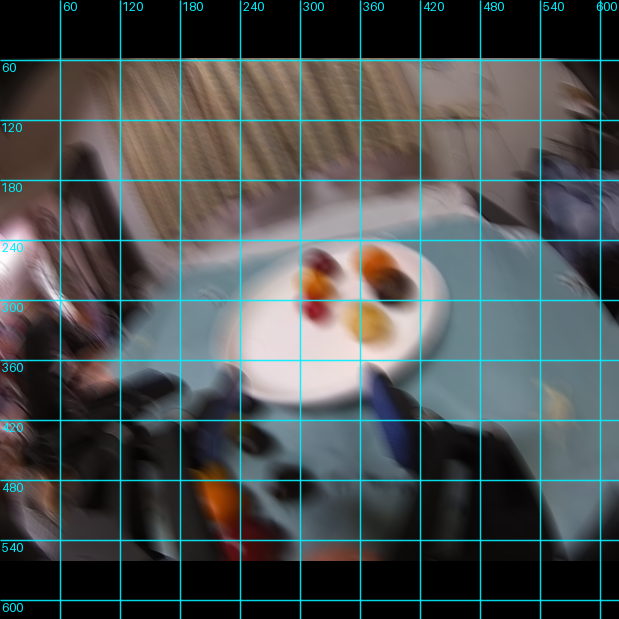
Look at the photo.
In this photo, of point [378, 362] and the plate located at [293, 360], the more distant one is the plate located at [293, 360].
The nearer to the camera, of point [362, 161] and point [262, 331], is point [262, 331].
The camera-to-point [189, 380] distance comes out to 28.1 cm.
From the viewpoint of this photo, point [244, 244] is 66.5 cm away.
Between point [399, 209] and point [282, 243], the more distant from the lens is point [282, 243].
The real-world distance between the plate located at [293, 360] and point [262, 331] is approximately 7.7 cm.
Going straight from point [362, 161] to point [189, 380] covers 100.5 cm.
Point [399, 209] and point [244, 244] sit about 43.8 cm from each other.
